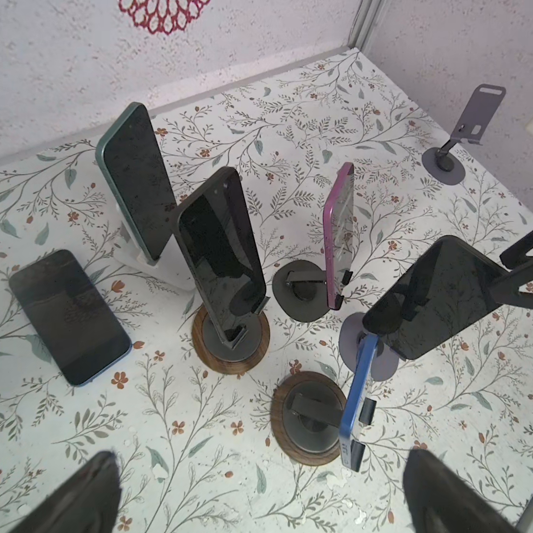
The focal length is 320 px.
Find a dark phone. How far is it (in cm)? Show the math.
Pixel: (436, 298)
Endpoints: (406, 271), (464, 328)
Size in the image = sqrt((464 - 406)**2 + (328 - 271)**2) = 81 px
Actual size ~ 7.2 cm
Depth = focal length * actual size / size in the image = 320 * 7.2 / 81 = 28.4 cm
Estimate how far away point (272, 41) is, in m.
0.619
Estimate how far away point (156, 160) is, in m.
0.324
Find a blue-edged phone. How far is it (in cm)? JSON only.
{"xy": [350, 426], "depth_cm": 20.0}
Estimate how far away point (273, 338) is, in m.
0.400
